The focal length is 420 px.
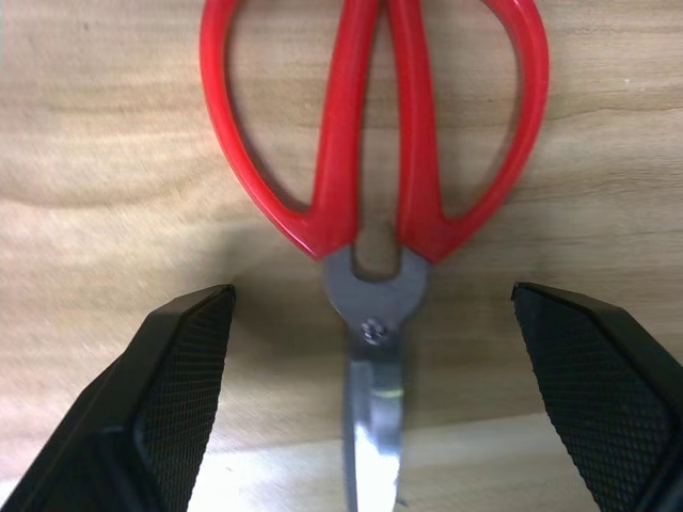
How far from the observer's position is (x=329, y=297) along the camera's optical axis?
99mm

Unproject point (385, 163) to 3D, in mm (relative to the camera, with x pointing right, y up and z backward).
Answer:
(11, 23, -105)

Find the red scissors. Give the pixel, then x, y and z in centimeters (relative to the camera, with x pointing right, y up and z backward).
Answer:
[339, 160], at (-0.1, 2.3, -10.0)

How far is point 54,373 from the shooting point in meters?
0.099

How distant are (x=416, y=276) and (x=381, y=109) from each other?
4.3 centimetres

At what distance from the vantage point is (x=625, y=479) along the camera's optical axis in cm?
6.6

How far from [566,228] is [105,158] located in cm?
11.8

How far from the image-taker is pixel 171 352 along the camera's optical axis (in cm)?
6.7

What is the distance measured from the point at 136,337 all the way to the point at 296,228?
0.043 m

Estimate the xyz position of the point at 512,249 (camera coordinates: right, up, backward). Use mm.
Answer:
(44, 2, -108)

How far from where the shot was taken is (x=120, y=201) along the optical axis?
3.96 inches

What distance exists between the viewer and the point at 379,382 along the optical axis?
9.9 cm

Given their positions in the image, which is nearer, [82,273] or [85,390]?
[85,390]

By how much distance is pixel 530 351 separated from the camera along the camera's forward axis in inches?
3.65

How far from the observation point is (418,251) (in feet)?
0.331

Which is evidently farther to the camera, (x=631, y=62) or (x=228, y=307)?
(x=631, y=62)

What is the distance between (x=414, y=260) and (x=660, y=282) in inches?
2.79
